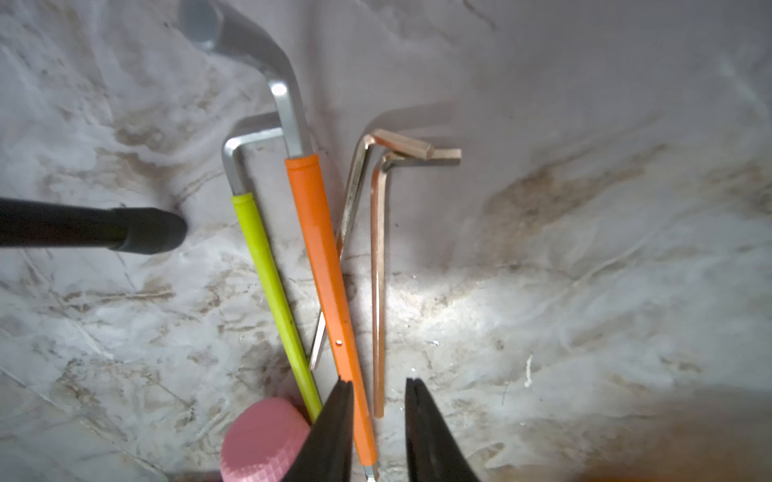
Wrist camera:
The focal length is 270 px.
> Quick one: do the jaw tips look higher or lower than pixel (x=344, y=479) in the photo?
higher
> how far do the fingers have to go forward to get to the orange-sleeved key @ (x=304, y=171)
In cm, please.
~2.7 centimetres
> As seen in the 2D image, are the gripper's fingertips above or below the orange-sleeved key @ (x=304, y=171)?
below
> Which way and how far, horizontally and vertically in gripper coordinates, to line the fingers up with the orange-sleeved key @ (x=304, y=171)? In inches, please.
left by 1.0 inches, then up by 2.6 inches
